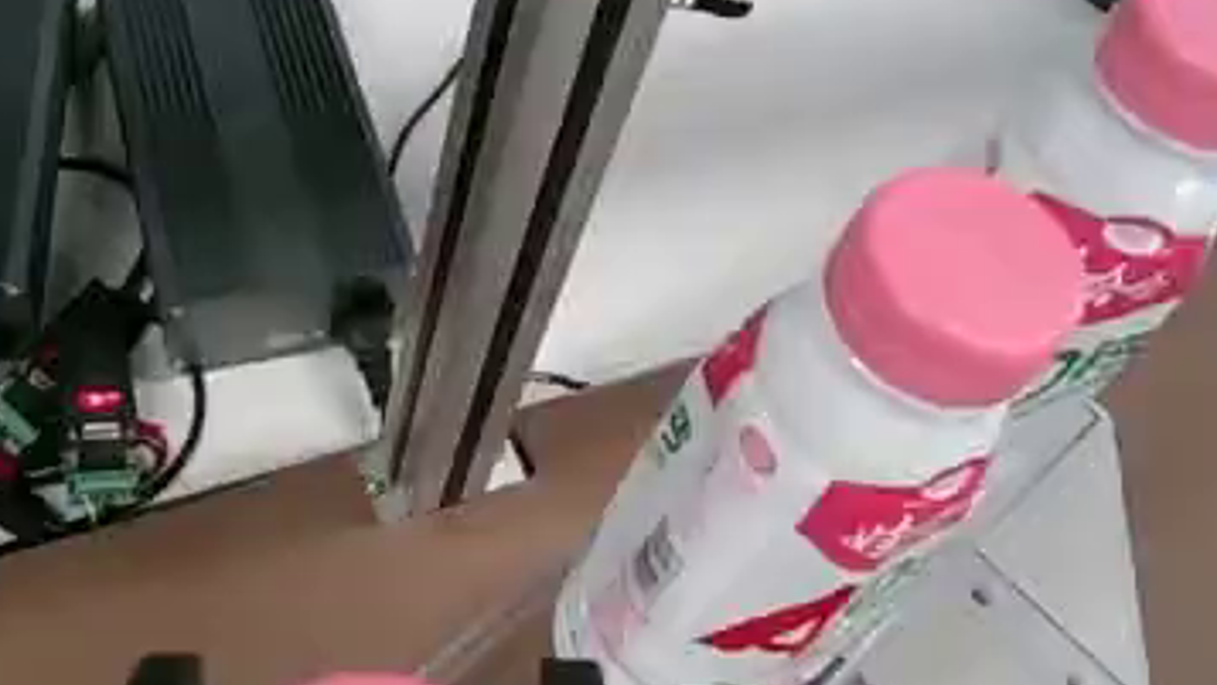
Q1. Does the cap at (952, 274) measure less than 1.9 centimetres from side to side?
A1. no

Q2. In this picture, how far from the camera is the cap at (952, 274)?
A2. I'd estimate 22.2 centimetres.

